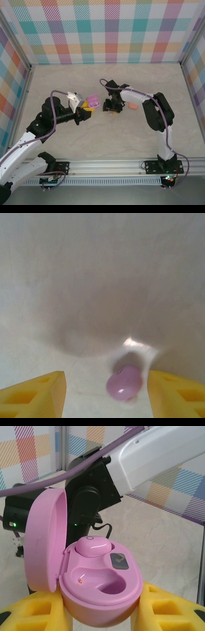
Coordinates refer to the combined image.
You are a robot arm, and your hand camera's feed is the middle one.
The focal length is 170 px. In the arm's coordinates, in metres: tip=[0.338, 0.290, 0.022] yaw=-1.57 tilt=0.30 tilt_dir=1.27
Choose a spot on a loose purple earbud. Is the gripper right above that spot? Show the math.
Loose purple earbud: pixel (124, 382)
Where the gripper would land: (107, 377)
Gap right in the picture ≈ 0.010 m
Gap up in the picture ≈ 0.002 m
Picture right, in the arm's axes = (cos(yaw), sin(yaw)) = (cos(-1.57), sin(-1.57)) = (0.001, -1.000)
Picture up, in the arm's axes = (-sin(yaw), cos(yaw)) = (1.000, 0.001)
Move = gap right × picture right + gap up × picture up = 0.010 × (0.001, -1.000) + 0.002 × (1.000, 0.001) = (0.002, -0.010) m
New position = tip + move = (0.338, 0.290) + (0.002, -0.010) = (0.340, 0.280) m
Distance to move = √(0.002² + (-0.010)²) = 0.010 m
Lined up (within 0.02 m)? 0.010 < 0.02, so yes
